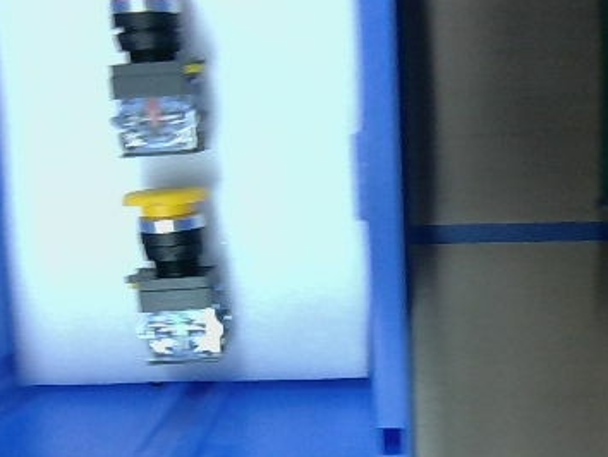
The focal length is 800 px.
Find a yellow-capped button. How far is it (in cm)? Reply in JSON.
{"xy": [162, 203], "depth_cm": 35.2}
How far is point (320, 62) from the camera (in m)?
0.36
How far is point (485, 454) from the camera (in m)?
0.44
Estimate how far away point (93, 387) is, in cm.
39.1
